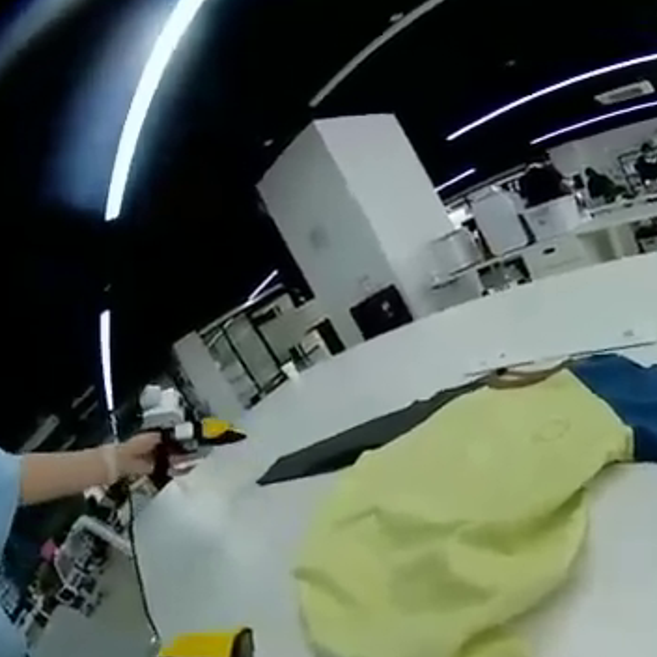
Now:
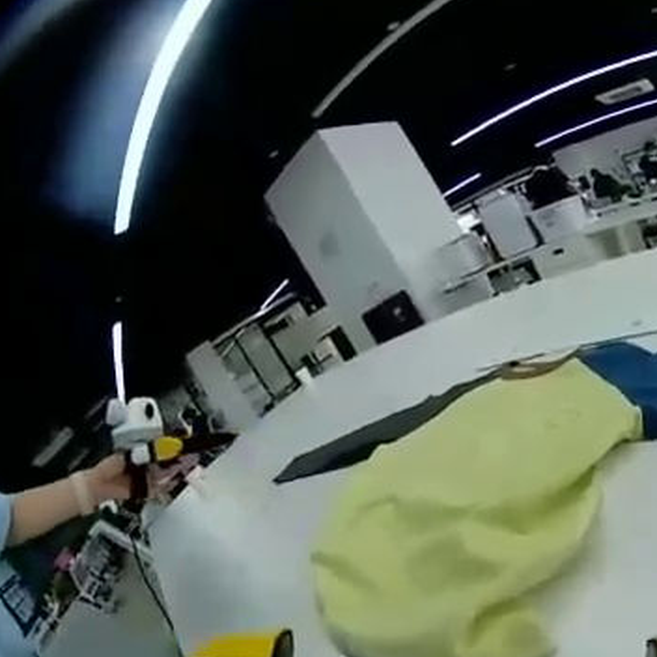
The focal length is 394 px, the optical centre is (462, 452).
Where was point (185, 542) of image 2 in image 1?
[170, 540]
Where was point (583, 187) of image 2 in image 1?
[577, 186]
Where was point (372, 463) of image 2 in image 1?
[357, 470]
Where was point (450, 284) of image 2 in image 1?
[439, 280]
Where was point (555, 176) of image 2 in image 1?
[549, 174]
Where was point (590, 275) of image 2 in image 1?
[582, 278]
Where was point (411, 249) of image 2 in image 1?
[402, 242]
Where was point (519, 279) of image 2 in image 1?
[510, 276]
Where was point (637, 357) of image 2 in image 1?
[629, 371]
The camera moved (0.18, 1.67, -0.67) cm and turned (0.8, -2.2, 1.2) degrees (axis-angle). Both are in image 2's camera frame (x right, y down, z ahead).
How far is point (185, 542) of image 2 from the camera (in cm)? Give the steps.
Same point in image 1: (170, 540)
Lens distortion: too large to triangulate
Depth ≈ 72.5 cm
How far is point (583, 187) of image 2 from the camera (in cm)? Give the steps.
Same point in image 1: (577, 186)
Lens distortion: too large to triangulate
Depth ≈ 488.4 cm
